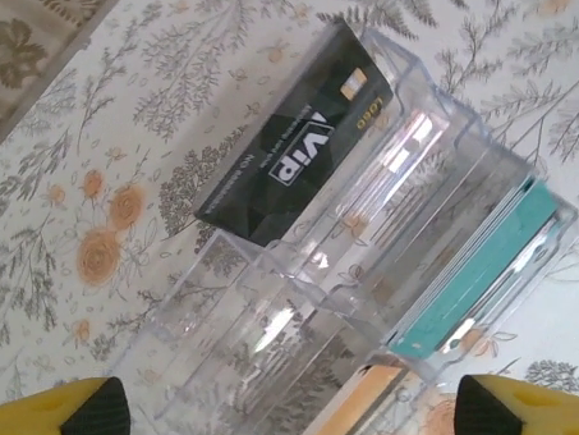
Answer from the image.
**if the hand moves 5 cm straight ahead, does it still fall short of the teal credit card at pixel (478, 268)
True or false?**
True.

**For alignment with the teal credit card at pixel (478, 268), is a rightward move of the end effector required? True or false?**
True.

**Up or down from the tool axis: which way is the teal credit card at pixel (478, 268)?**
Down.

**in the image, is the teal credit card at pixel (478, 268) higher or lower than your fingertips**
Higher.

